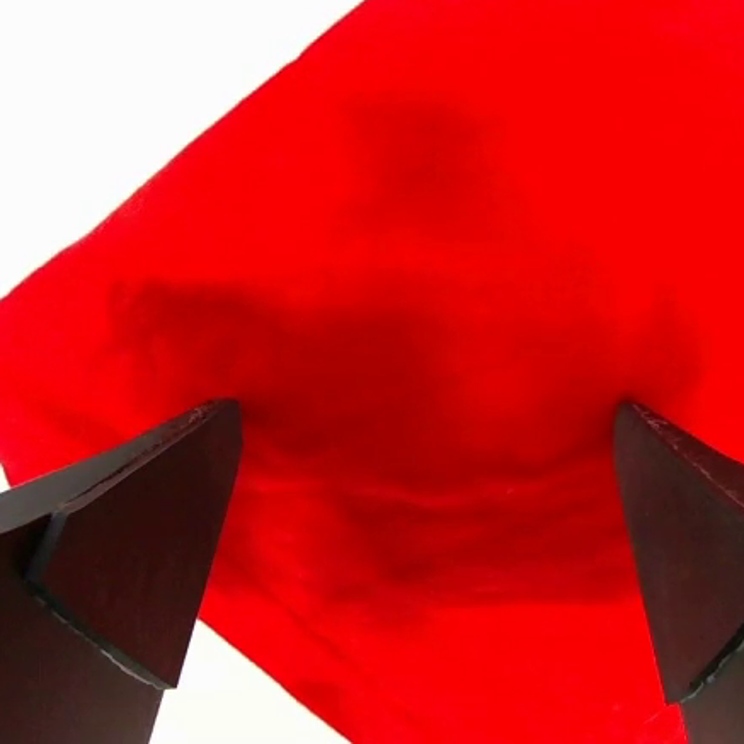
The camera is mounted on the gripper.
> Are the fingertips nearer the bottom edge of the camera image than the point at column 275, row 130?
Yes.
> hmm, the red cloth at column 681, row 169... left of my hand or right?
That's right.
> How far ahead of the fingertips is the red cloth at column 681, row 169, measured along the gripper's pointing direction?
About 2.6 cm, forward only.
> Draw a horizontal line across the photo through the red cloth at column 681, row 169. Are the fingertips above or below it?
In the photo, the fingertips are below the red cloth at column 681, row 169.
